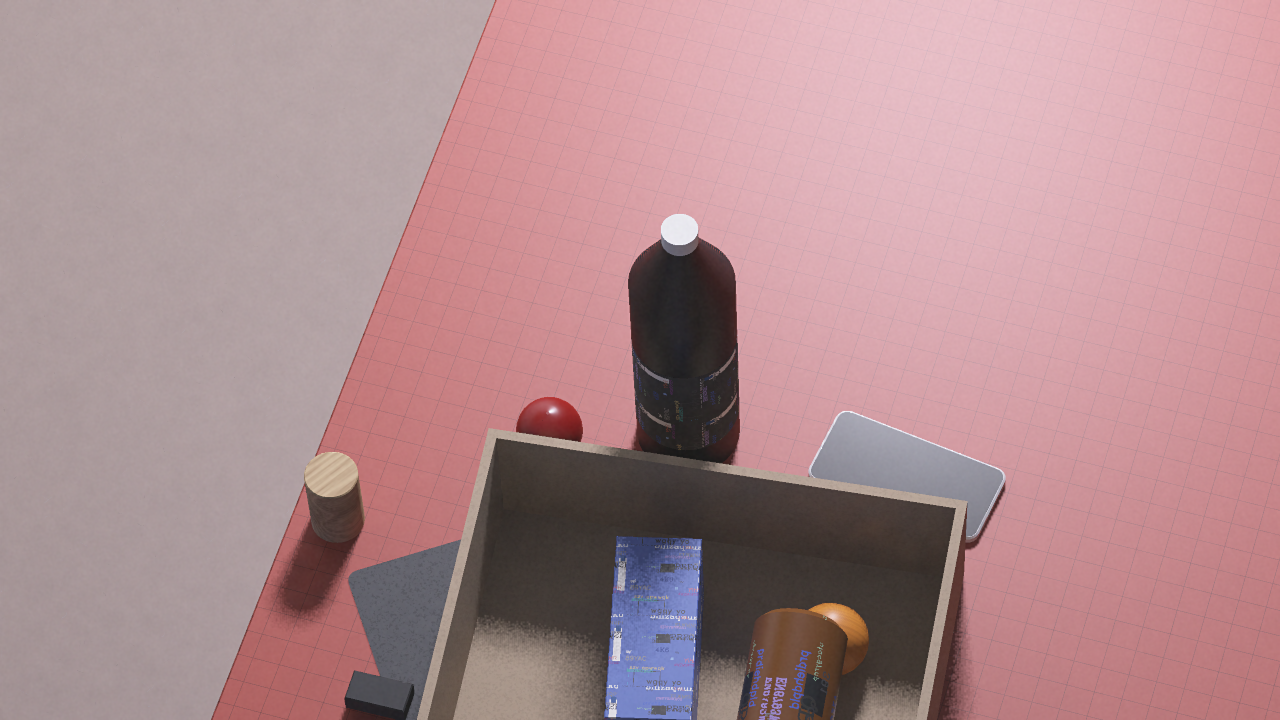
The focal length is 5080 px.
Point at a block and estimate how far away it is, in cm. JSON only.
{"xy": [379, 695], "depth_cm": 418.2}
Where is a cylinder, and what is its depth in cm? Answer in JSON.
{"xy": [334, 497], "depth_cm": 421.7}
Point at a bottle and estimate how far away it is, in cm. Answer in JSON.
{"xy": [685, 346], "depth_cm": 413.2}
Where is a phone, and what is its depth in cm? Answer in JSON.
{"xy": [906, 466], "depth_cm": 429.4}
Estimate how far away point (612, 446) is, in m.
4.323
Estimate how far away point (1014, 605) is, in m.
4.229
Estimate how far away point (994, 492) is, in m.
4.278
